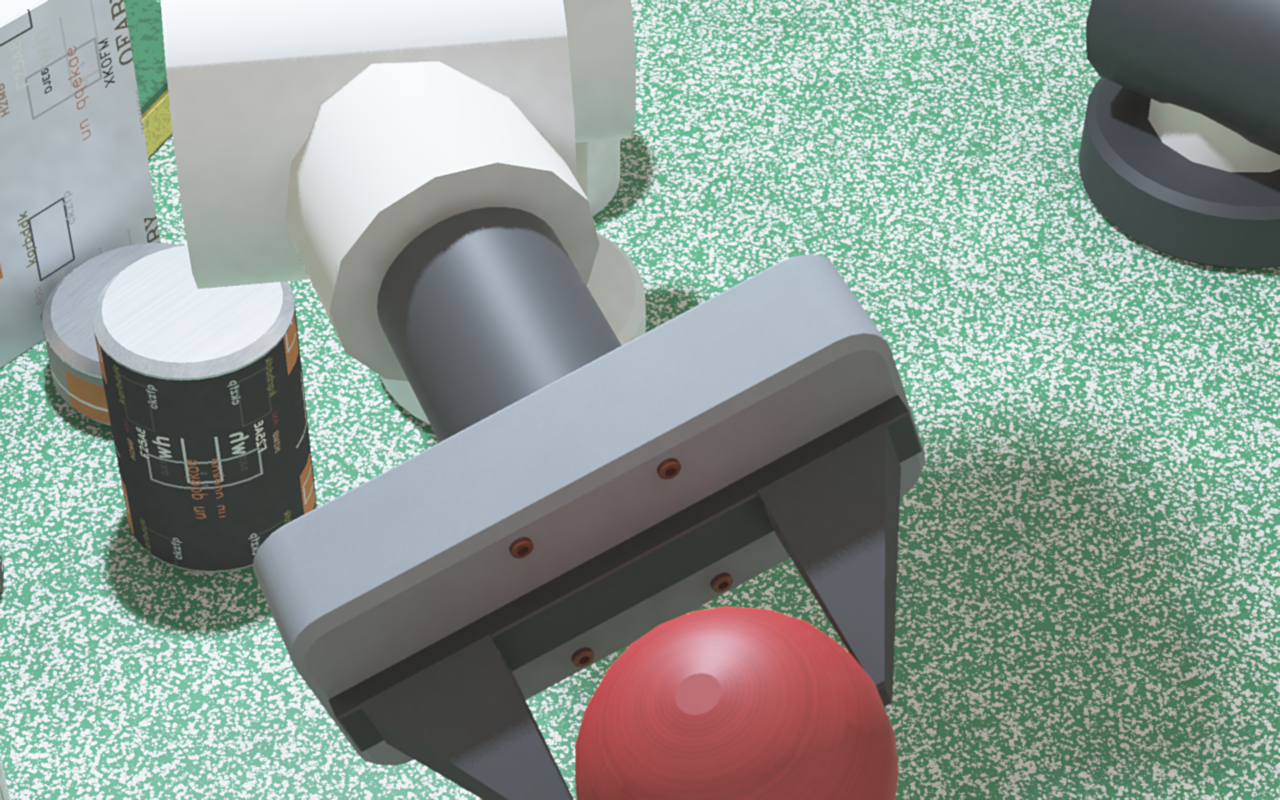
**Question:** Is it point <211, 195> or the can at <204, 411> that's farther from the camera?
**Answer:** The can at <204, 411>

**Question:** Which of point <700, 231> or point <179, 473> is the shorter distance from the camera?
**Answer:** Point <179, 473>

**Question:** which is nearer, point <1, 360> or point <894, 451>
**Answer:** Point <894, 451>

**Question:** What is the depth separation between point <599, 629> and point <121, 112>, the farther of the two?
**Answer:** 20.9 in

